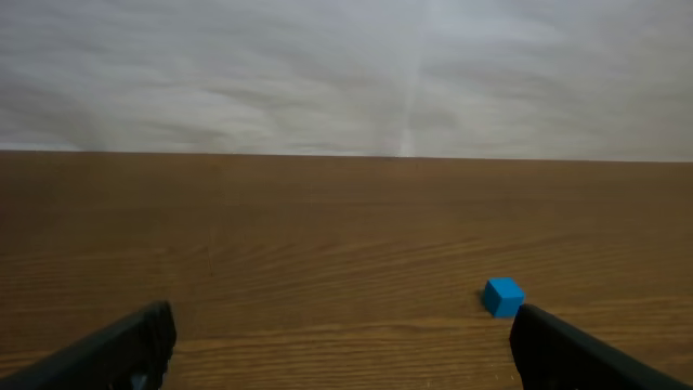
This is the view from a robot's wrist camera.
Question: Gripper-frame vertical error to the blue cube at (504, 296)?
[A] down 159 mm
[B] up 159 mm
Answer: [A] down 159 mm

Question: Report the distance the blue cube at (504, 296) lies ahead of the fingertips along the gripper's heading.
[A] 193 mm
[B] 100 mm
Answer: [A] 193 mm

